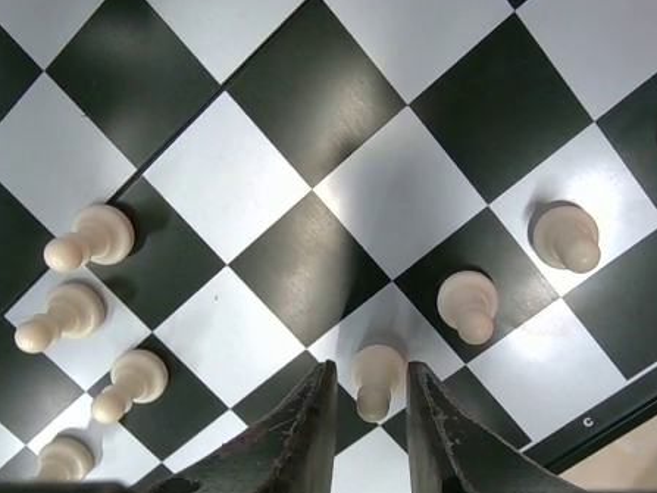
Is the pale pawn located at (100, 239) too wide to go between the gripper's fingers at their full opening of 2 inches? Return a boolean.
False
Judging by the image, which way, down or up, should the pale pawn go to reach the board located at (325, 130)?
up
If the robot picked up the board located at (325, 130), would it need to carry it left or right to reach the pale pawn?
left
